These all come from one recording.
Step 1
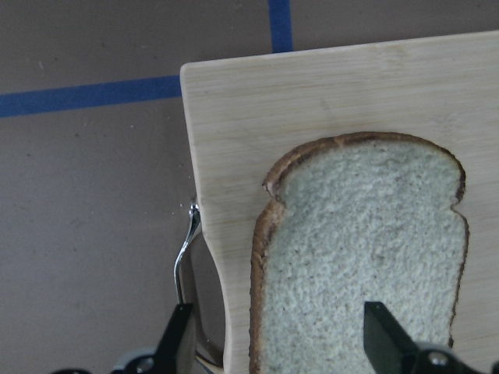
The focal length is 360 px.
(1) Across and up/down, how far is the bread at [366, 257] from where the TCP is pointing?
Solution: 4 cm right, 2 cm up
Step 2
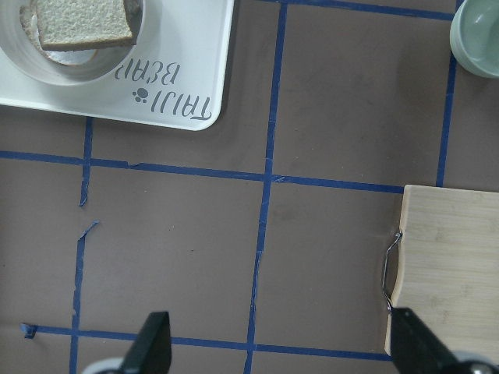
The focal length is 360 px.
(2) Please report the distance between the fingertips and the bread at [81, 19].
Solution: about 43 cm
